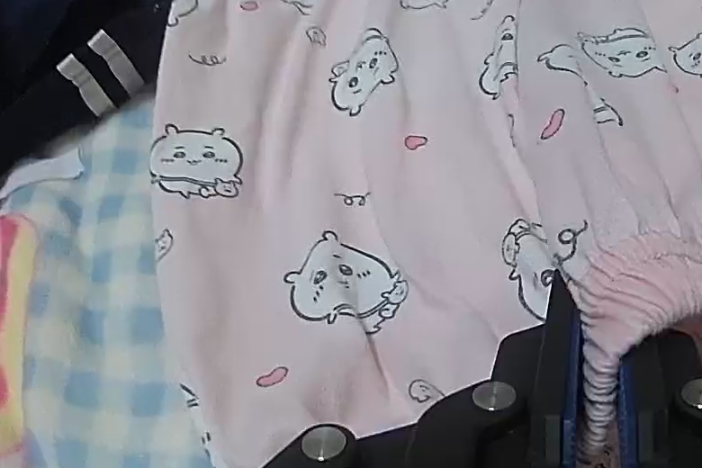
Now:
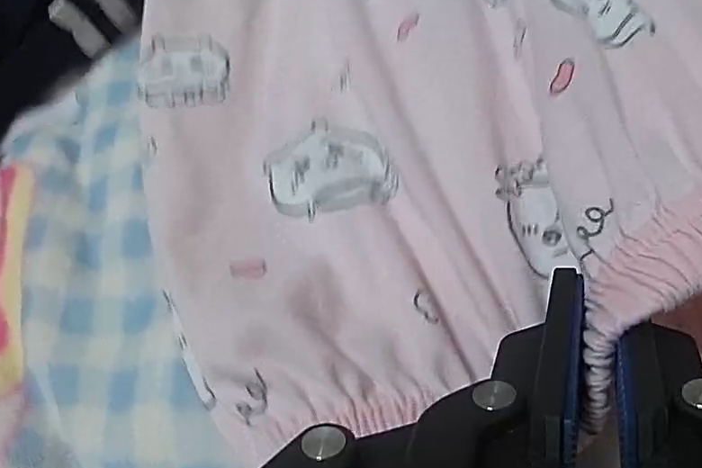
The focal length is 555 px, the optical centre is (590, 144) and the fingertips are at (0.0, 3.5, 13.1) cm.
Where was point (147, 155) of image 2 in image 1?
[157, 245]
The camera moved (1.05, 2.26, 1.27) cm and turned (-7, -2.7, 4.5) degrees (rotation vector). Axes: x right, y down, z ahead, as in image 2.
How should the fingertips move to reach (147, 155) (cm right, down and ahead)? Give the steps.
In image 1: (157, 245)
Lens distortion: too large to triangulate
Estimated depth ≈ 13.7 cm
Right of the camera ≈ -14.3 cm
Down from the camera ≈ 0.4 cm
Offset = (right, down, depth) - fingertips = (-14.3, 0.4, 13.7) - (0.0, 3.5, 13.1) = (-14.3, -3.1, 0.6) cm
Between the fingers? no
